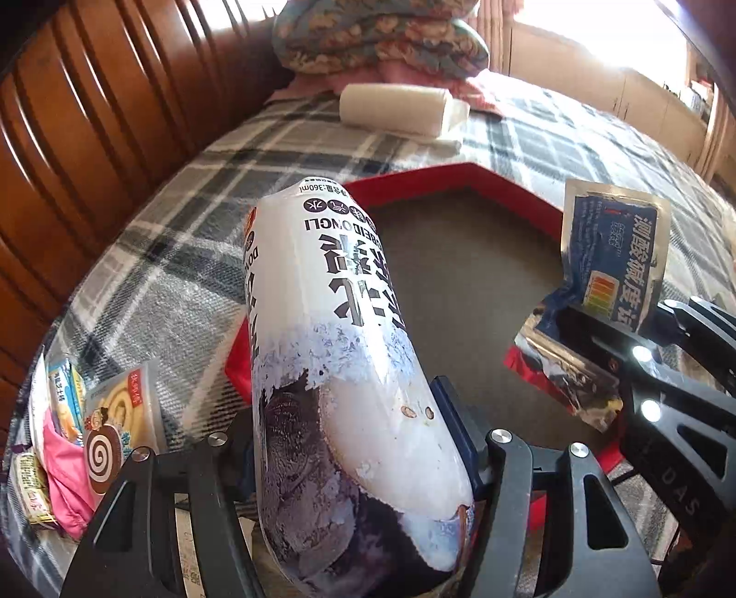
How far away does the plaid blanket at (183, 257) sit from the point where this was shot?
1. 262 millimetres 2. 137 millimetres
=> 1
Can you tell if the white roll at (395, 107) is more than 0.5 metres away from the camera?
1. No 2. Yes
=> 1
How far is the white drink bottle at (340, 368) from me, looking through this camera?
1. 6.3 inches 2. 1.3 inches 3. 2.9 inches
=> 3
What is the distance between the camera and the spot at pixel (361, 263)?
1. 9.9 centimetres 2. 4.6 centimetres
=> 1
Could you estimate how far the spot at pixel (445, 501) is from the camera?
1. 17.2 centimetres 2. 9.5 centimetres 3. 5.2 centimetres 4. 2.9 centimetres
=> 3
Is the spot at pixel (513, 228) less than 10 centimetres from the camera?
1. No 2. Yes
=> 1
